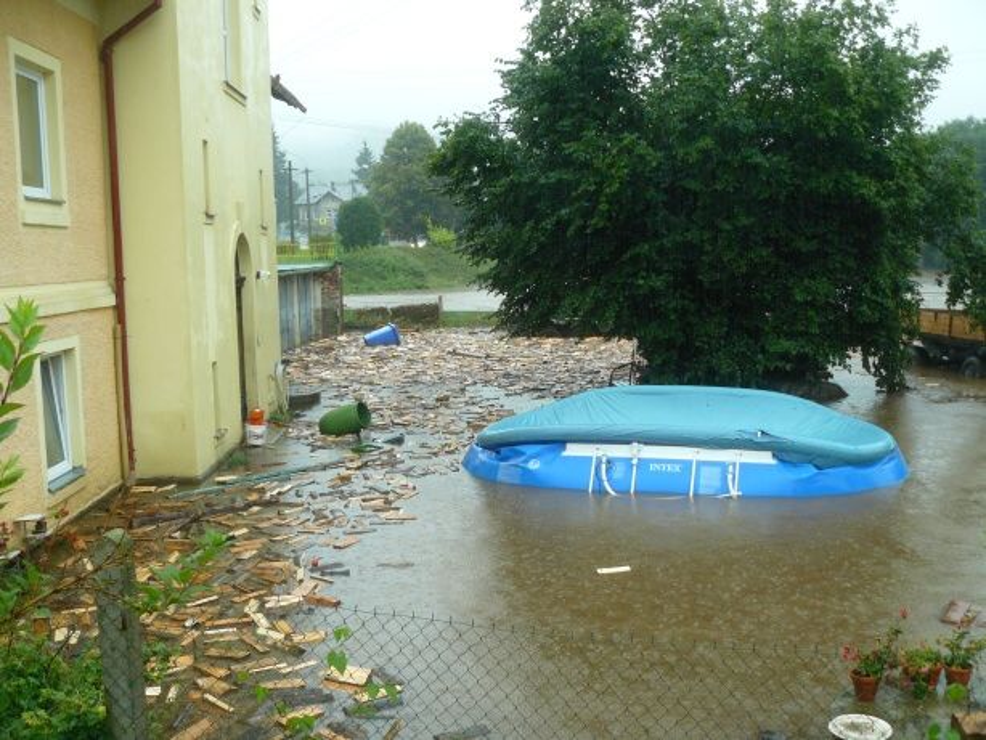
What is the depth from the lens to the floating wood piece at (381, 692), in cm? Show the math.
Edges: (353, 697), (403, 692)
Real size across the line of sight ≈ 34.2 cm
Size in pixels = √((403 - 353)² + (697 - 692)²) = 50 px
Focal length ≈ 1000 px
Distance from the camera = focal length × real size / size in pixels = 1000 × 34.2 / 50 = 684.0 cm
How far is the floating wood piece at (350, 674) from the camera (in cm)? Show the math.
Edges: (324, 672), (370, 678)
Real size across the line of sight ≈ 33.3 cm
Size in pixels = √((370 - 324)² + (678 - 672)²) = 46 px
Distance from the camera = focal length × real size / size in pixels = 1000 × 33.3 / 46 = 723.9 cm
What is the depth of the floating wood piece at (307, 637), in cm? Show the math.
Edges: (290, 640), (325, 635)
Real size across the line of sight ≈ 29.3 cm
Size in pixels = √((325 - 290)² + (640 - 635)²) = 35 px
Distance from the camera = focal length × real size / size in pixels = 1000 × 29.3 / 35 = 837.1 cm
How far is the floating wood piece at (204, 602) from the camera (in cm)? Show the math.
Edges: (187, 606), (219, 596)
Real size across the line of sight ≈ 29.9 cm
Size in pixels = √((219 - 187)² + (606 - 596)²) = 34 px
Distance from the camera = focal length × real size / size in pixels = 1000 × 29.9 / 34 = 879.4 cm
